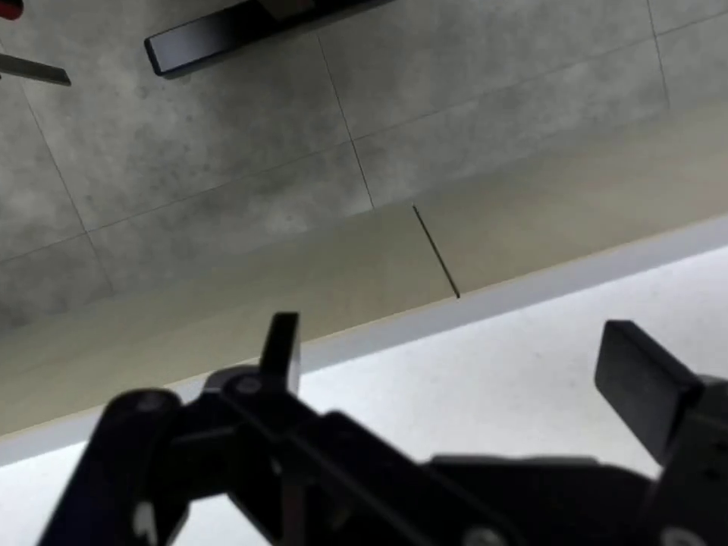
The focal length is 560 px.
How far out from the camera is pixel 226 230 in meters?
1.195

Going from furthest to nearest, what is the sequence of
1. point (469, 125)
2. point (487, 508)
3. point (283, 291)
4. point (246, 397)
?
point (469, 125) > point (283, 291) > point (246, 397) > point (487, 508)

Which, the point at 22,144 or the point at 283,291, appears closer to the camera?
the point at 283,291

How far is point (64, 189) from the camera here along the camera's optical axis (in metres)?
1.186

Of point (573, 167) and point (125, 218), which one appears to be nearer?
point (573, 167)

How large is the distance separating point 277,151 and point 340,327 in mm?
825

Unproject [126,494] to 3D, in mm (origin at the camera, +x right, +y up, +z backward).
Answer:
(-36, -34, -84)

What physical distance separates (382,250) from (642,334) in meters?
0.479

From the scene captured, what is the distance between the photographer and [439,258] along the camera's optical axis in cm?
50.2

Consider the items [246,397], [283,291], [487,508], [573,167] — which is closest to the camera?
[487,508]

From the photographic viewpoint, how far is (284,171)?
3.818ft

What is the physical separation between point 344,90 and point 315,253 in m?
0.506

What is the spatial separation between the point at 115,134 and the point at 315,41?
0.461 meters

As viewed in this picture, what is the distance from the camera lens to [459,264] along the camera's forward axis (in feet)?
1.482

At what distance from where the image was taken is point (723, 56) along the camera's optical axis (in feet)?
3.588

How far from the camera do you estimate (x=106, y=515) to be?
80 millimetres

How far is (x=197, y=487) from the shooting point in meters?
0.113

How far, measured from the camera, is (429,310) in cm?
31.9

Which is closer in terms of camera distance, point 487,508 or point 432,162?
point 487,508

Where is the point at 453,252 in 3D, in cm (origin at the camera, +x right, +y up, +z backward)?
(7.9, 1.9, -49.7)

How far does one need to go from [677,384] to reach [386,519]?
3.39 inches

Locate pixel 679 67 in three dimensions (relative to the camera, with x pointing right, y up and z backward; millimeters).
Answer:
(612, 400, -1100)

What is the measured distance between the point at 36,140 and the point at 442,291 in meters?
1.111
